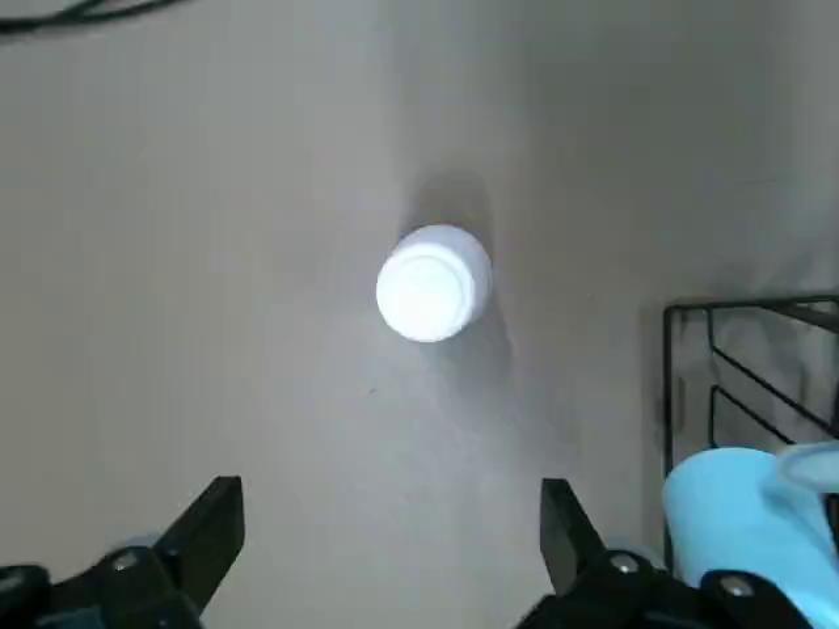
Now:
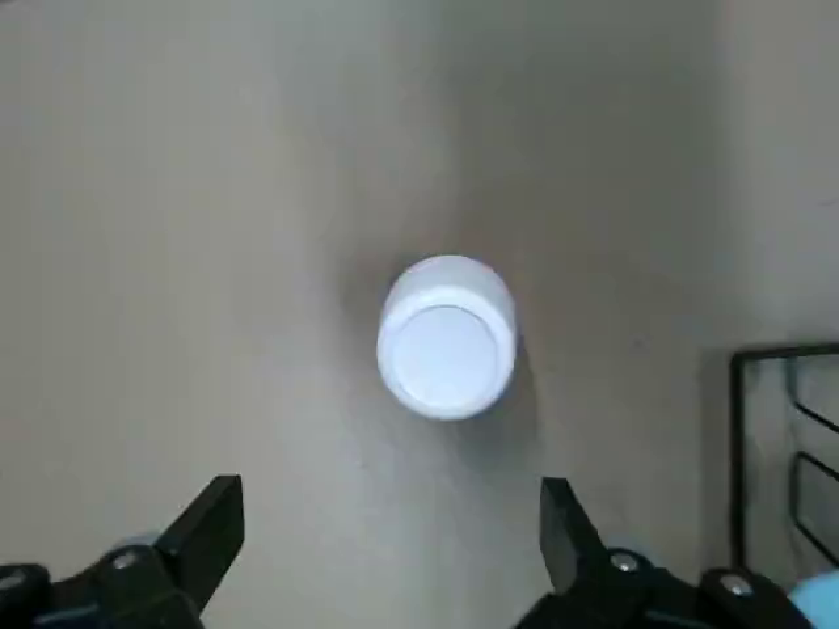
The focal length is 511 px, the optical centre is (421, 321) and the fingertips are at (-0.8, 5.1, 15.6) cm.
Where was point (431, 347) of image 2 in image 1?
[412, 288]
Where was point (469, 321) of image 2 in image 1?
[441, 268]
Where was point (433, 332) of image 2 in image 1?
[413, 276]
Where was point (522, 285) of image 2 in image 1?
[501, 250]
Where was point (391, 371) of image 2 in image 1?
[383, 307]
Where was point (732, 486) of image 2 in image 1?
[663, 418]
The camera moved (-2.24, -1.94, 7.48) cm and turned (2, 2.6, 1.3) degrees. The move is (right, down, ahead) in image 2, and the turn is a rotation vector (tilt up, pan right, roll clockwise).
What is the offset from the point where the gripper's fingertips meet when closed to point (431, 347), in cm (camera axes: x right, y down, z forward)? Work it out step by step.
Match in image 1: (412, 288)
Lens distortion: small
Corrected for the turn = (412, 288) rotated by (-2, -2.6, -1.3) degrees = (388, 306)
Disparity in x = 388 - 431 = -43 px
Pixels from centre = 388 - 421 = -33 px
Depth = (focal length * move right - pixels from centre * move ahead) / disparity = (511 * (-2.24) - (-33) * 7.48) / (-43) = (-1144.64 - (-246.84)) / (-43) = -897.8 / (-43) = 20.9 cm
Right of the camera = (x - centre x) * depth / focal length = (431 - 421) * 20.9 / 511 = 0.4 cm
Down from the camera = (y - centre y) * depth / focal length = (347 - 321) * 20.9 / 511 = 1.1 cm
Offset = (right, down, depth) - fingertips = (0.4, 1.1, 20.9) - (-0.8, 5.1, 15.6) = (1.2, -4.0, 5.3) cm
Is that point where the fingertips would close? no
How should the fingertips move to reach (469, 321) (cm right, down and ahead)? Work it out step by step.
Match in image 1: (441, 268)
Lens distortion: small
Corrected for the turn = (441, 268) rotated by (-2, -2.6, -1.3) degrees = (417, 286)
Disparity in x = 417 - 469 = -52 px
Pixels from centre = 417 - 421 = -4 px
Depth = (focal length * move right - pixels from centre * move ahead) / disparity = (511 * (-2.24) - (-4) * 7.48) / (-52) = (-1144.64 - (-29.92)) / (-52) = -1114.72 / (-52) = 21.4 cm
Right of the camera = (x - centre x) * depth / focal length = (469 - 421) * 21.4 / 511 = 2.0 cm
Down from the camera = (y - centre y) * depth / focal length = (321 - 321) * 21.4 / 511 = 0.0 cm
Offset = (right, down, depth) - fingertips = (2.0, 0.0, 21.4) - (-0.8, 5.1, 15.6) = (2.8, -5.1, 5.8) cm
Is that point where the fingertips would close? no
